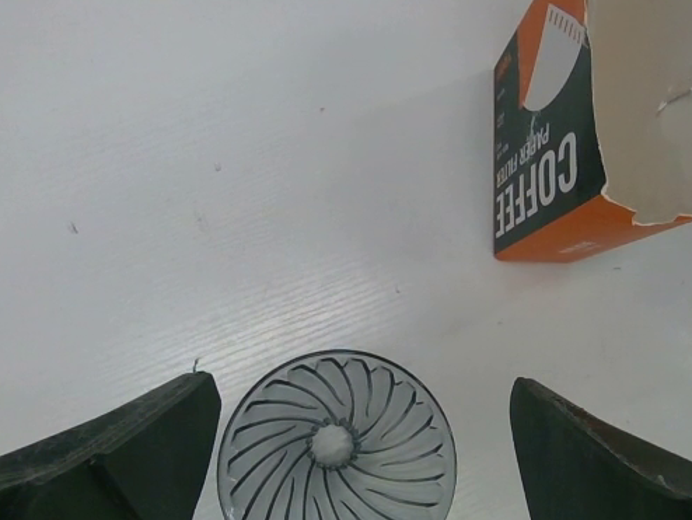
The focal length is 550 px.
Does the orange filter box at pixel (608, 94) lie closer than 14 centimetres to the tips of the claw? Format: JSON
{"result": false}
